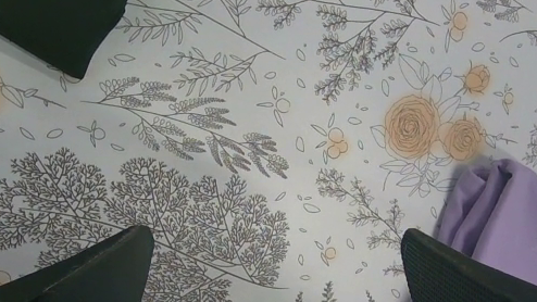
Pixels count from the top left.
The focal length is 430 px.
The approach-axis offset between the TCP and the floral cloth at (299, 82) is 0.11 meters.
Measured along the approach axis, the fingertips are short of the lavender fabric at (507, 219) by 0.07 meters.
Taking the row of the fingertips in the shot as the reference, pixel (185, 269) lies below it.
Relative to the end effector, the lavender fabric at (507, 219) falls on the right.
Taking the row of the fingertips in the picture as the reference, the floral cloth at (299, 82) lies above it.
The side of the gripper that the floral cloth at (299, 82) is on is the right.
